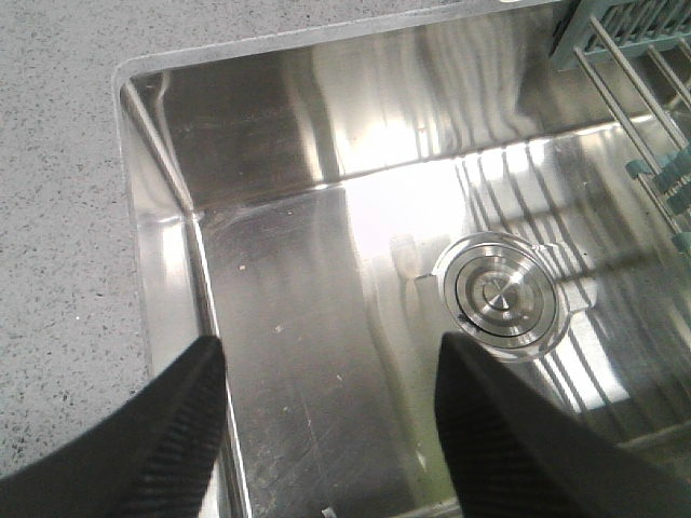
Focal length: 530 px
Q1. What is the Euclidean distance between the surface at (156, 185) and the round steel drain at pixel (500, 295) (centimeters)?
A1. 33.6 centimeters.

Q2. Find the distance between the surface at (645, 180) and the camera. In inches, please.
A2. 16.8 inches.

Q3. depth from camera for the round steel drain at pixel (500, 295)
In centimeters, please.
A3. 52.6 centimeters.

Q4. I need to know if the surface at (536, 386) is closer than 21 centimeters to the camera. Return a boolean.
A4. False

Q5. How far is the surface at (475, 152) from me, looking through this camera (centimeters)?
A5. 59.3 centimeters.

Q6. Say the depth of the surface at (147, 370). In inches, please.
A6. 10.9 inches.

